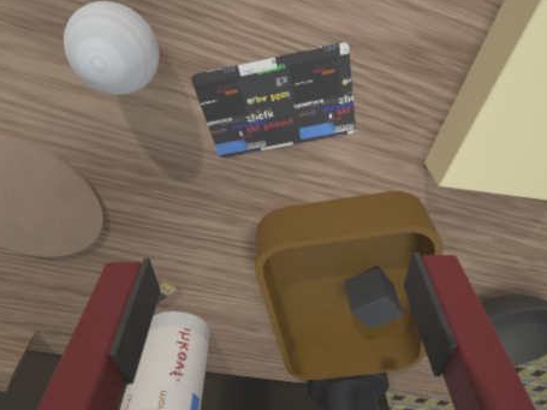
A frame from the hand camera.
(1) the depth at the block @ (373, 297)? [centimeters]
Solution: 27.9 cm
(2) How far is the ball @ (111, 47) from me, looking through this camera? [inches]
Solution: 6.0 in
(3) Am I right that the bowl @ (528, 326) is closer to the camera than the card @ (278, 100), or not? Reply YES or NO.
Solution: NO
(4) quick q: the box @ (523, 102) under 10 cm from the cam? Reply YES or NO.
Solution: NO
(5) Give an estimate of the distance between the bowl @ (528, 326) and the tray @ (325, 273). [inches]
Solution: 8.5 in
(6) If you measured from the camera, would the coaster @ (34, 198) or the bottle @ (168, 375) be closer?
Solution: the coaster
